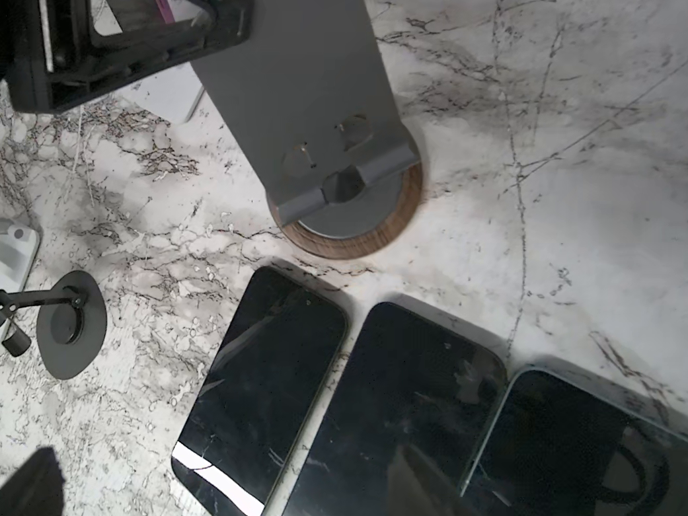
**Question:** Distance of the point at column 54, row 26 from the lens (metres)? A rough figure will do.
**Answer:** 0.12 metres

**Question:** Looking at this photo, what's the depth of the point at column 522, row 368 (metres)? A rough figure will do.
**Answer:** 0.25 metres

**Question:** What's the depth to the point at column 599, row 42 (metres)? A rough figure will do.
**Answer:** 0.27 metres

**Question:** Estimate the camera's range to the point at column 306, row 481. Use metres. A rough figure will do.
**Answer:** 0.27 metres

**Question:** From the point at column 54, row 26, how far is the point at column 599, row 42 (metres)? A rough figure will do.
**Answer:** 0.27 metres

**Question:** Check: the point at column 200, row 154 nearer than 0.73 metres to camera?
**Answer:** yes

